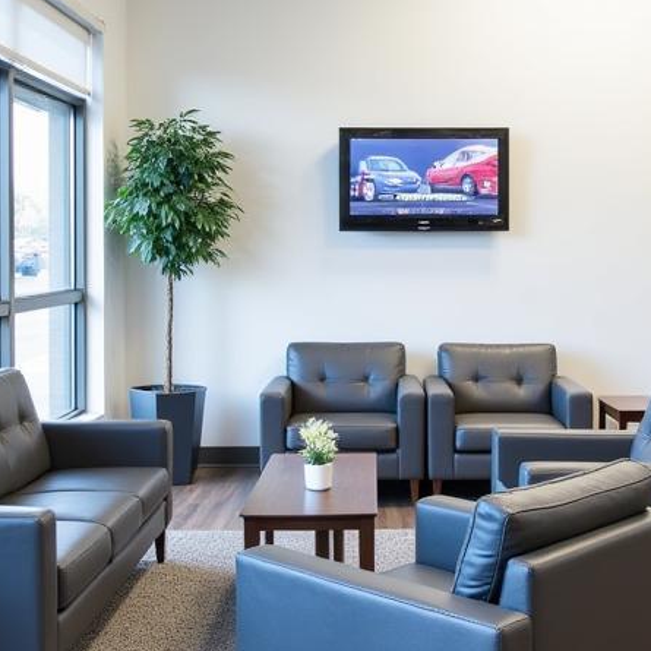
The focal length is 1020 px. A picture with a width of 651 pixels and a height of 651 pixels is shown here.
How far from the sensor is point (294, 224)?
20.7 ft

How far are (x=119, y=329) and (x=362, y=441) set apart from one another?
1.75 m

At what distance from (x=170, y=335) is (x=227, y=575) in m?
2.10

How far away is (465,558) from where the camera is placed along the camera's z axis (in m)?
2.04

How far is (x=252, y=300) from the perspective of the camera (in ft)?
20.8

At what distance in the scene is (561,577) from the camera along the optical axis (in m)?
1.99

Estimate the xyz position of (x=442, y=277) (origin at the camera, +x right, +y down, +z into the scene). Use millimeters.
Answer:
(726, -298, 6291)

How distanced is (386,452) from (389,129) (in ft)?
6.58

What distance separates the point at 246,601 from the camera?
7.65 feet

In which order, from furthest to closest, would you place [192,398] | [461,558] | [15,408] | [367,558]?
[192,398], [15,408], [367,558], [461,558]

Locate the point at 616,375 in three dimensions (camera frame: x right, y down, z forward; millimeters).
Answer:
(1808, 308, 6283)

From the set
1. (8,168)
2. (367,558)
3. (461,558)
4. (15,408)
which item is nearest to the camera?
(461,558)

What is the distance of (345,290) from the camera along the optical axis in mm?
6312

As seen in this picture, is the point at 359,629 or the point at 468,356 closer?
the point at 359,629

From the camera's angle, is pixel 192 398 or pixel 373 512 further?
pixel 192 398

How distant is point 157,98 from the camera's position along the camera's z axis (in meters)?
6.35

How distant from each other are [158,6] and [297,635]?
4966 mm

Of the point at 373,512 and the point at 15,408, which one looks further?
the point at 15,408

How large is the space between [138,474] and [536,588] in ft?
7.85

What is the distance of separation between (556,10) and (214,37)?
2102mm

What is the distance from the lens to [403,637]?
6.60 feet

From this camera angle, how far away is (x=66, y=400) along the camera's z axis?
577 centimetres

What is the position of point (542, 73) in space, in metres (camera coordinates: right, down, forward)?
(1.33, -1.54, 6.23)
